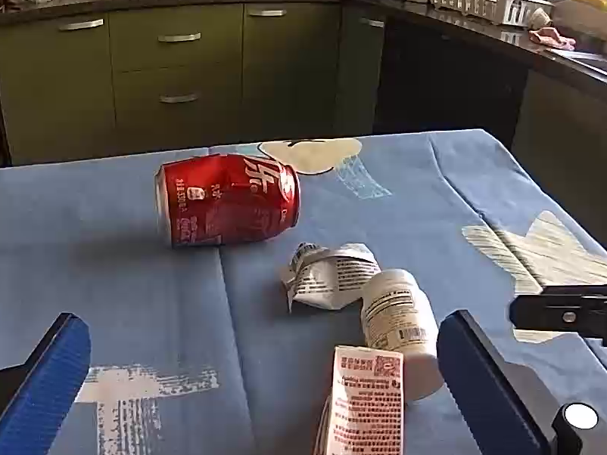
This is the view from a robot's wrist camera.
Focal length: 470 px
If the wrist camera rolled 180 degrees about its lens axis, on which side of the white pill bottle at <403, 329> would the red soda can at <228, 200> appear, right or left? right
Measured horizontally, which is nearer the right border of the photo: the red soda can at <228, 200> or the white pill bottle at <403, 329>? the white pill bottle
Going from the top of the image toward the bottom, which do you get to later: the red soda can at <228, 200> or the white pill bottle at <403, 329>? the white pill bottle
